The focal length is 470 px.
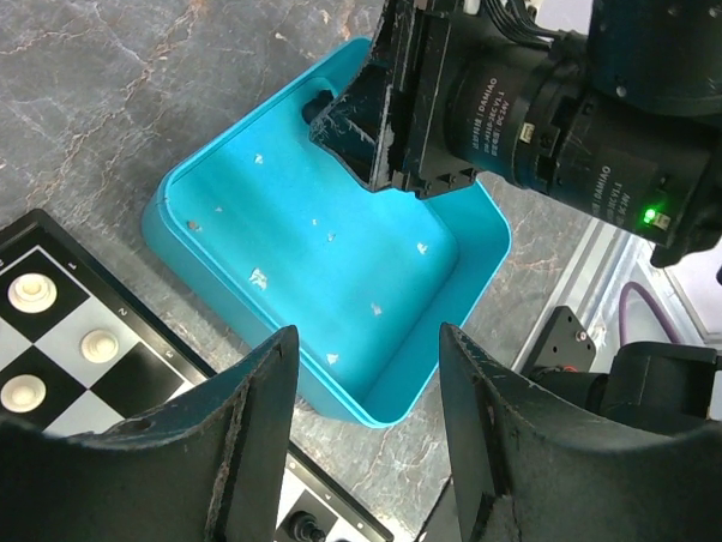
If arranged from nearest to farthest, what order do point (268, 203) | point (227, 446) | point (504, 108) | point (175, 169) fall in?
point (227, 446), point (504, 108), point (175, 169), point (268, 203)

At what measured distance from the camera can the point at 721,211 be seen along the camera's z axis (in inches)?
6.42

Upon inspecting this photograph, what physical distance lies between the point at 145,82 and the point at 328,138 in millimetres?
111

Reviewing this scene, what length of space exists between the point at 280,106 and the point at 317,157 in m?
0.04

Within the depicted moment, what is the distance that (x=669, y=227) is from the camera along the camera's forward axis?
0.16m

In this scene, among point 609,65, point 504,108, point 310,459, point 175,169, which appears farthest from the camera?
point 310,459

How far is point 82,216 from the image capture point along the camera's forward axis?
249 mm

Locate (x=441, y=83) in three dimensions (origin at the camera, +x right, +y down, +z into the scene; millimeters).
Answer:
(34, -79, 197)

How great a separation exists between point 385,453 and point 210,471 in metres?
0.28

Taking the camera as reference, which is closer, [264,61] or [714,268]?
[264,61]

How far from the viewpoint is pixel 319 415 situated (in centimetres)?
30.6

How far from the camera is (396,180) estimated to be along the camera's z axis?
0.23 meters

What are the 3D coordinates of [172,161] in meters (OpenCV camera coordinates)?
(-0.111, -0.064, 0.279)

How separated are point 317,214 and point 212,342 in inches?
4.32

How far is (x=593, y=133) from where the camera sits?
16.5 cm

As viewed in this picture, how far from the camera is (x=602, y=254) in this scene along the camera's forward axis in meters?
0.52

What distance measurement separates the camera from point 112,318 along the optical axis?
235 mm

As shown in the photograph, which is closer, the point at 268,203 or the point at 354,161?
the point at 354,161

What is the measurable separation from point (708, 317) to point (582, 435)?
2.311 ft

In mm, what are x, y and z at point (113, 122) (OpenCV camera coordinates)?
(-138, -82, 265)

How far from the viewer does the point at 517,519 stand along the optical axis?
0.07m

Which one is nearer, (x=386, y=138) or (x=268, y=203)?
(x=386, y=138)

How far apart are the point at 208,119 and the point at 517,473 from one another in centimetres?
28.4
